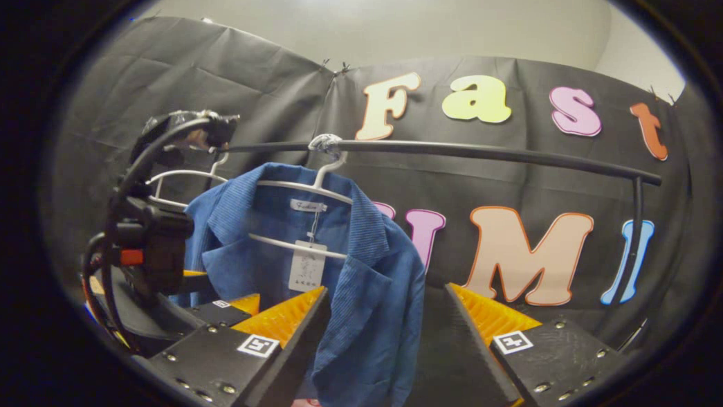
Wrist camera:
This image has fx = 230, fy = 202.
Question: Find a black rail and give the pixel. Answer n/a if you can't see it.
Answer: (480,150)

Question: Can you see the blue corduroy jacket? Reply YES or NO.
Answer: YES

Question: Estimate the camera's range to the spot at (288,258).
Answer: About 29.6cm

